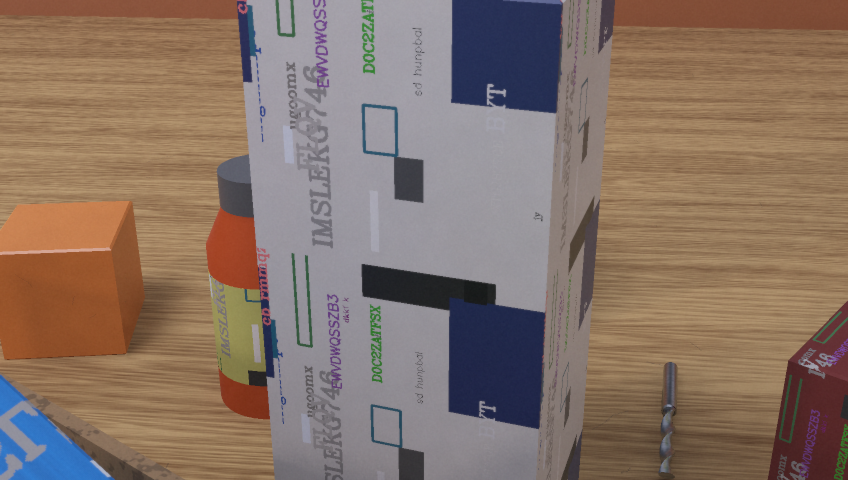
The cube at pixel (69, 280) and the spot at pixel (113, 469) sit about 18.2 centimetres from each other.
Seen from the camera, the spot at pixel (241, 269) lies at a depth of 36.8 centimetres.
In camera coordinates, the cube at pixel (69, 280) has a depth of 42.0 centimetres.
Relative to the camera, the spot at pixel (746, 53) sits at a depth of 87.3 centimetres.
